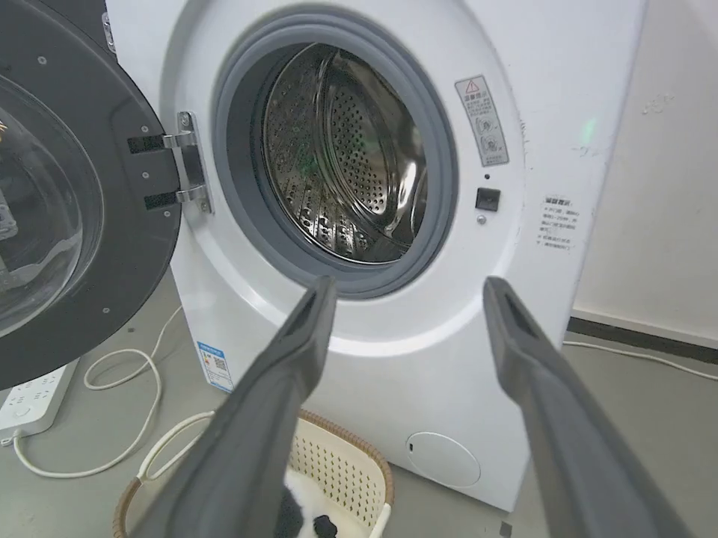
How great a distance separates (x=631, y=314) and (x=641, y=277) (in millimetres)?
99

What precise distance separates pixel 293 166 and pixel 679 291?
2.779 ft

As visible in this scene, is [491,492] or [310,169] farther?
[310,169]

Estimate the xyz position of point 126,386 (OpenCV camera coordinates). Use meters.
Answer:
(-0.489, 0.249, 0.825)

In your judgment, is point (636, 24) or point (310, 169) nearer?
point (636, 24)

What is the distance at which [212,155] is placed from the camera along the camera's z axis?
0.52 meters

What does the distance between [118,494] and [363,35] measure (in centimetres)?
74.1

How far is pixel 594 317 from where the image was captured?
0.85 m

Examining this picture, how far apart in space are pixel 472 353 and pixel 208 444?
1.271 ft

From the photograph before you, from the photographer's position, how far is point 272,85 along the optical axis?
1.621 ft

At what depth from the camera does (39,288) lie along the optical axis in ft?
1.51

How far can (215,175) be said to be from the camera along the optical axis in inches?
20.85

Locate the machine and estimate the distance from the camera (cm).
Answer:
(402,350), 47.0 cm

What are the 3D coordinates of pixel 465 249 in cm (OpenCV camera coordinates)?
(11.4, -2.1, 38.3)

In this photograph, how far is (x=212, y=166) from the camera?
52.4cm

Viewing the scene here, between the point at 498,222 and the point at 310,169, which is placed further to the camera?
the point at 310,169

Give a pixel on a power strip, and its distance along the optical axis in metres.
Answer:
(34,400), 0.770 metres

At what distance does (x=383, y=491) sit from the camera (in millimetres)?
457

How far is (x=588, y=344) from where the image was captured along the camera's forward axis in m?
0.85
